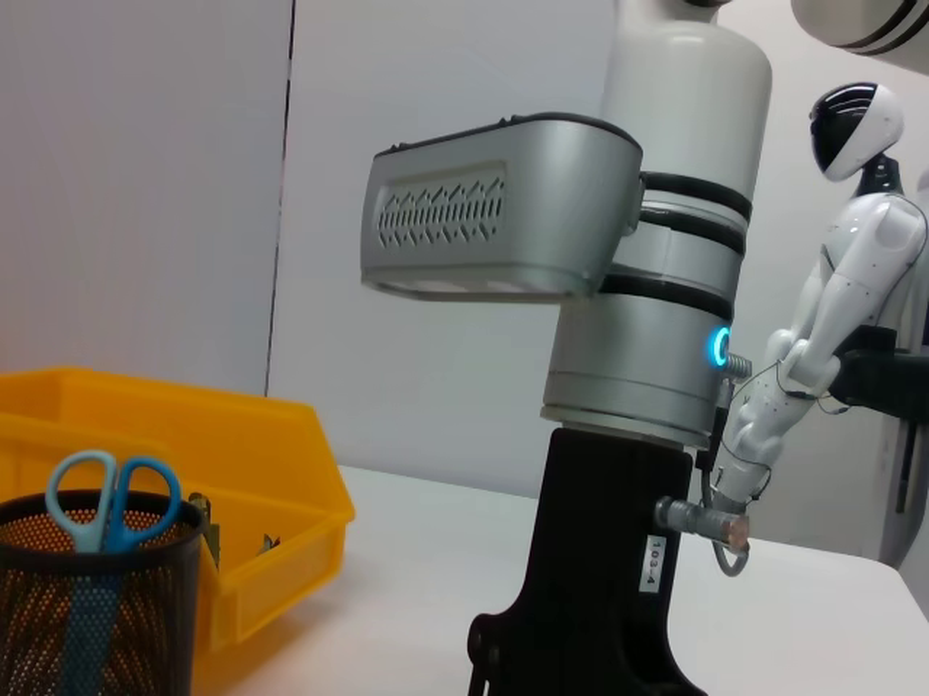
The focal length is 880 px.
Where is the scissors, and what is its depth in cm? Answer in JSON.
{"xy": [105, 535], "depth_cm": 35.8}
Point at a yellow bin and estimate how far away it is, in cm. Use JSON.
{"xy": [253, 453], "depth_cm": 52.6}
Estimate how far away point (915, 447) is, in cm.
181.8
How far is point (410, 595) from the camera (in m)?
0.560
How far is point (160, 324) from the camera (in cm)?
73.2
